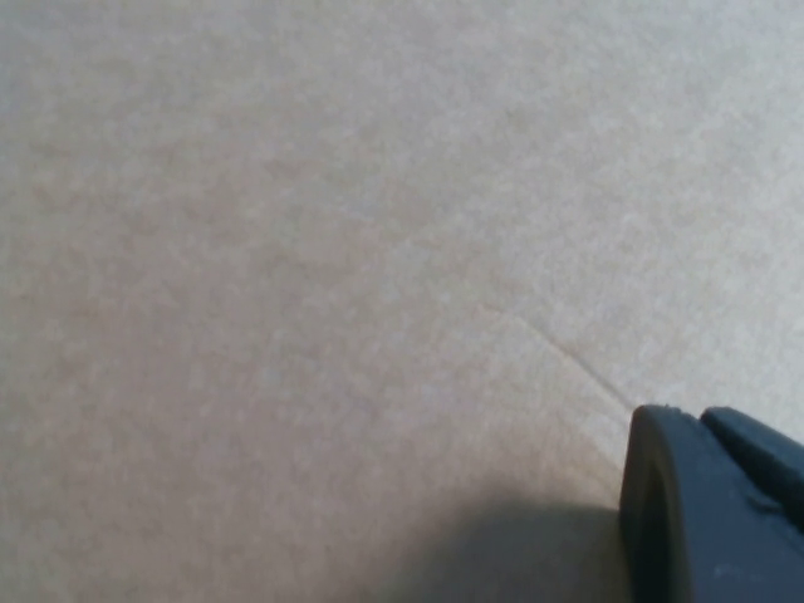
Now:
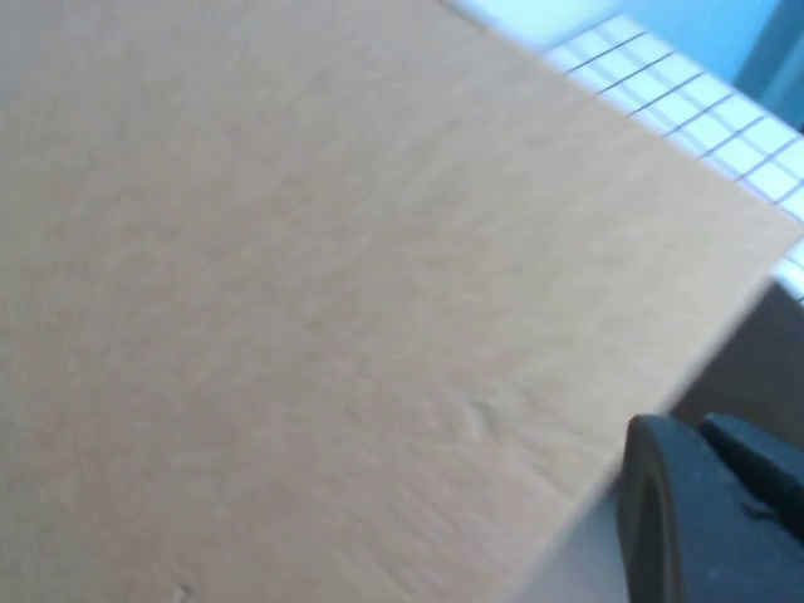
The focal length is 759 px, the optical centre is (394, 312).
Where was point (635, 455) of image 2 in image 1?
on the gripper
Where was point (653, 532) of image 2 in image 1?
on the gripper
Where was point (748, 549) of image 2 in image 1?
on the gripper
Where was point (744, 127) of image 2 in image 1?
out of view
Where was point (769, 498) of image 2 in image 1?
on the gripper
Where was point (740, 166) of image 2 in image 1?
out of view
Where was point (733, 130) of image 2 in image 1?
out of view
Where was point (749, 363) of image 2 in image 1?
out of view
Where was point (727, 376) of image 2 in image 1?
out of view
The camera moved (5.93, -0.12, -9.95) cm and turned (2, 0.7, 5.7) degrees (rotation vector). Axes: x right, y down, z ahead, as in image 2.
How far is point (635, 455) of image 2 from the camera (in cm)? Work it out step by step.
Same point in image 1: it moves with the camera, so can't triangulate
Depth ≈ 11.1 cm
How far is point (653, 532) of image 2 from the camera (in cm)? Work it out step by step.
Same point in image 1: it moves with the camera, so can't triangulate
Depth ≈ 10.0 cm
